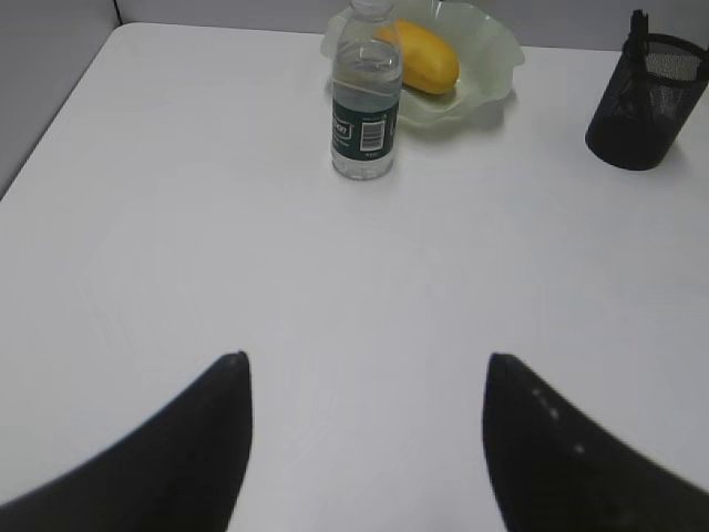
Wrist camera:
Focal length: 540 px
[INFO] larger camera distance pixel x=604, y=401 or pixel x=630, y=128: Pixel x=630, y=128.
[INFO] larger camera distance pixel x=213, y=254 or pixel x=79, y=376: Pixel x=213, y=254.
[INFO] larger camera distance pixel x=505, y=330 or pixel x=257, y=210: Pixel x=257, y=210.
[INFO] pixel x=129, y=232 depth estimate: 45.2 centimeters.
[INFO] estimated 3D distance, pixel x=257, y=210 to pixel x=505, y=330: 23.0 centimeters.
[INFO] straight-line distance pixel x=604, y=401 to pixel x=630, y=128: 27.0 centimeters.
